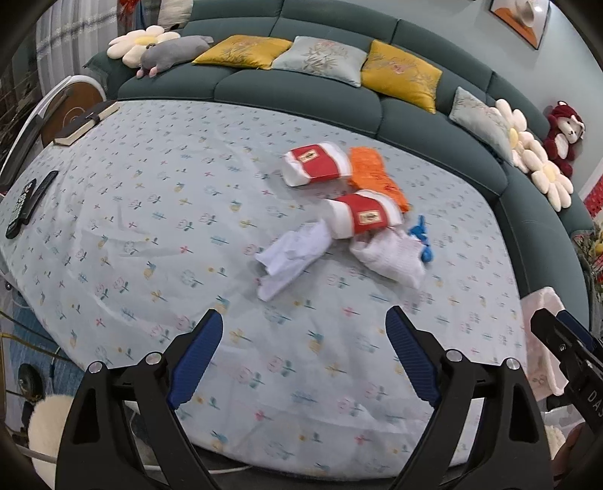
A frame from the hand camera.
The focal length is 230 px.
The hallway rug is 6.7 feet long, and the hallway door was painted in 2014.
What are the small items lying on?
They are lying on a pale cover with a small colorful print.
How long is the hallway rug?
The hallway rug is 6.7 feet long.
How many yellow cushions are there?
Two yellow cushions.
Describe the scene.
A few small items, including red-and-white packages, a crumpled orange item and crumpled white items, lie on a pale patterned cover. Behind it is a green sofa with cushions and plush toys. Two dark gripper fingers reach in from the bottom.
Give the 3D distance separating the point at (375, 177) and the spot at (275, 160).
16.6cm.
Estimate the camera's range to the spot at (275, 160).
36.6cm.
how much further back is the spot at (192, 67) compared to the point at (375, 177)
45.6cm.
